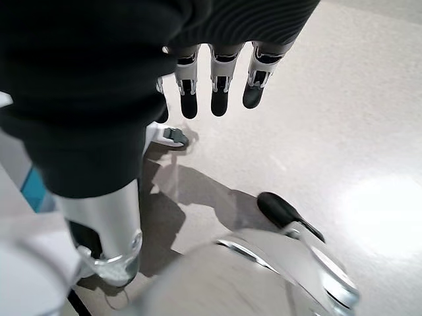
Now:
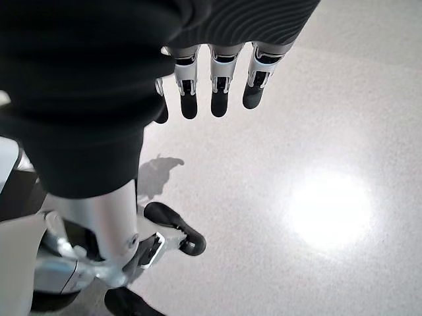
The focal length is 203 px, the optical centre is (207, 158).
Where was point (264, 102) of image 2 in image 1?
[415, 96]
